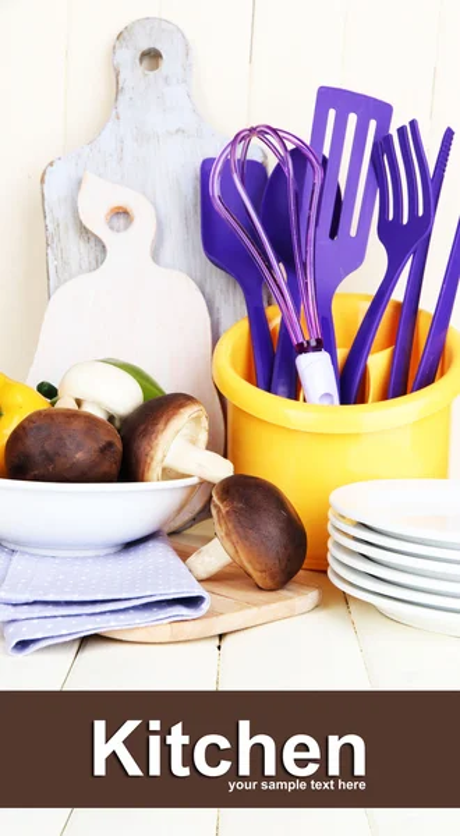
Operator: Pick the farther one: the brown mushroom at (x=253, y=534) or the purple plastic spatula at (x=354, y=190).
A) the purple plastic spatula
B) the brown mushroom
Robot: A)
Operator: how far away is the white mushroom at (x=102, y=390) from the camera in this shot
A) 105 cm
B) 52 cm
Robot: A)
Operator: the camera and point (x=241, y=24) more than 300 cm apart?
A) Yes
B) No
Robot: B)
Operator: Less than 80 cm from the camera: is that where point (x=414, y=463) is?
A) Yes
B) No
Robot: B)
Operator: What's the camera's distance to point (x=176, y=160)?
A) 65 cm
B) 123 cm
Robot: B)
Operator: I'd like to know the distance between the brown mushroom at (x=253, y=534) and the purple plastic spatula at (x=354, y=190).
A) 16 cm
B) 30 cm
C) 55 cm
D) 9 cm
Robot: B)
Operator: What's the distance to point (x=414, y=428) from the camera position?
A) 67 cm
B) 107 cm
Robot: B)
